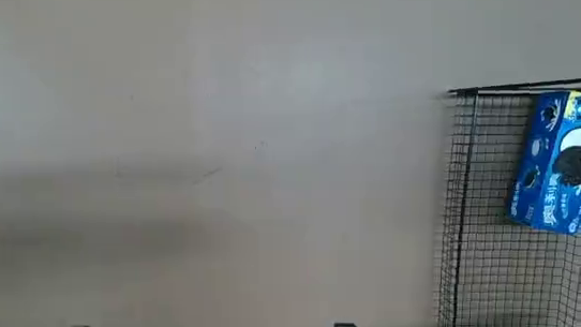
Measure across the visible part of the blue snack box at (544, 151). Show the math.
Physical size ~ 17.4 cm
Edges: (544, 94), (544, 228)
Size in pixels = 228 - 94 = 134 px
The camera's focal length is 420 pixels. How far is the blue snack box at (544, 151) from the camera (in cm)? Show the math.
Depth = focal length * physical size / size in pixels = 420 * 17.4 / 134 = 54.5 cm
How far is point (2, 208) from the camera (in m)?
0.574
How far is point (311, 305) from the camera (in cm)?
60.1
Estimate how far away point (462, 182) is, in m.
0.577
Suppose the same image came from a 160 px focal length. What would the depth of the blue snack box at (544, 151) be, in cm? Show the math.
Depth = focal length * physical size / size in pixels = 160 * 17.4 / 134 = 20.8 cm
